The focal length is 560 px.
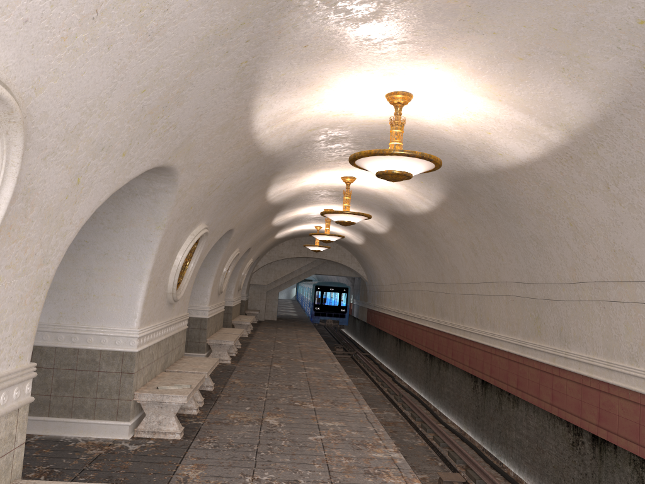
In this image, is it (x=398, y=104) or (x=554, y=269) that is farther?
(x=554, y=269)

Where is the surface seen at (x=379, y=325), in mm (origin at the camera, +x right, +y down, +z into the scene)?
(2302, 3370, 22556)

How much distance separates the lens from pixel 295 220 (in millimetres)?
17514

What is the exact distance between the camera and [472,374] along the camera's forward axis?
11.7 meters

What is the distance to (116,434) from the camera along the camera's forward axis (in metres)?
6.29

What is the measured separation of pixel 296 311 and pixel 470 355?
2610 cm

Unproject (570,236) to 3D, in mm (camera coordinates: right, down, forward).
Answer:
(3106, -67, 6981)

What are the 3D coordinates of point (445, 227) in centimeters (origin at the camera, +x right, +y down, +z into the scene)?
(246, -28, 1121)

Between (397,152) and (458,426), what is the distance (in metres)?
8.46

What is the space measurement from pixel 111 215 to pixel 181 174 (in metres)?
1.12

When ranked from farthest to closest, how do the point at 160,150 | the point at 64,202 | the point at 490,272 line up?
the point at 490,272, the point at 160,150, the point at 64,202

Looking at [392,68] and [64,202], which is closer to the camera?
[64,202]

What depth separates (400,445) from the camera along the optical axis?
11.0 m

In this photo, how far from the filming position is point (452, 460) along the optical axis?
32.2 feet

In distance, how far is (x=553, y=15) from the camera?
4.03 metres

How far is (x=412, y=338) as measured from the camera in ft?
54.9

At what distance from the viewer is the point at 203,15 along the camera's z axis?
324 cm

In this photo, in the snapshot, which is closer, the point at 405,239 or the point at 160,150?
the point at 160,150

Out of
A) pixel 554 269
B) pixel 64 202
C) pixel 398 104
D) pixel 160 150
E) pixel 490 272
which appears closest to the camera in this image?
pixel 64 202

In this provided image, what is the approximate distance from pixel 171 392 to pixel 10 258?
379cm

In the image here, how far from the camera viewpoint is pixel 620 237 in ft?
19.8

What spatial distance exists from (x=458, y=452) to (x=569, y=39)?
7846 mm

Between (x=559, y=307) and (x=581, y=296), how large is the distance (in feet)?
2.27
